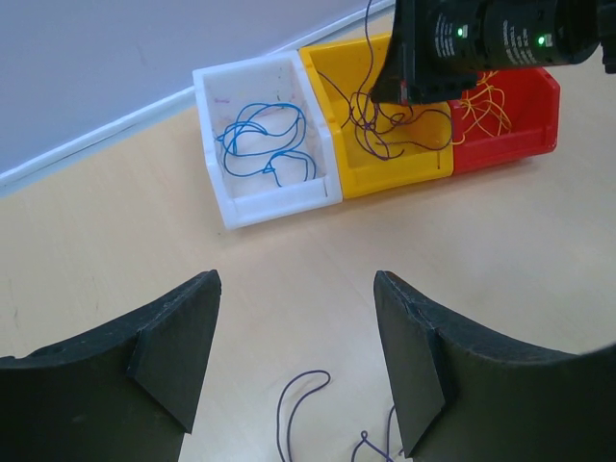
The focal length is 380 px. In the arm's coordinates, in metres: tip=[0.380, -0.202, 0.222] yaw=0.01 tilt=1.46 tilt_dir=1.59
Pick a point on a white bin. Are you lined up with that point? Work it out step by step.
White bin: pixel (272, 79)
Spot straight below the gripper: (318, 383)
Gap right in the picture ≈ -0.045 m
Gap up in the picture ≈ 0.320 m
Picture right, in the arm's axes = (cos(yaw), sin(yaw)) = (cos(0.01), sin(0.01)) = (1.000, 0.010)
Picture up, in the arm's axes = (-sin(yaw), cos(yaw)) = (-0.010, 1.000)
Move = gap right × picture right + gap up × picture up = -0.045 × (1.000, 0.010) + 0.320 × (-0.010, 1.000) = (-0.048, 0.320) m
Goal = tip + move = (0.380, -0.202) + (-0.048, 0.320) = (0.332, 0.118) m
Length of the move = √((-0.048)² + 0.320²) = 0.324 m
Lined up (within 0.02 m)? 0.324 ≥ 0.02, so no
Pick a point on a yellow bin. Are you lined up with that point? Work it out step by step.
Yellow bin: pixel (343, 62)
Spot straight below the gripper: (318, 383)
Gap right in the picture ≈ 0.037 m
Gap up in the picture ≈ 0.341 m
Picture right, in the arm's axes = (cos(yaw), sin(yaw)) = (cos(0.01), sin(0.01)) = (1.000, 0.010)
Picture up, in the arm's axes = (-sin(yaw), cos(yaw)) = (-0.010, 1.000)
Move = gap right × picture right + gap up × picture up = 0.037 × (1.000, 0.010) + 0.341 × (-0.010, 1.000) = (0.034, 0.341) m
Goal = tip + move = (0.380, -0.202) + (0.034, 0.341) = (0.414, 0.139) m
Length of the move = √(0.034² + 0.341²) = 0.343 m
Lined up (within 0.02 m)? 0.343 ≥ 0.02, so no
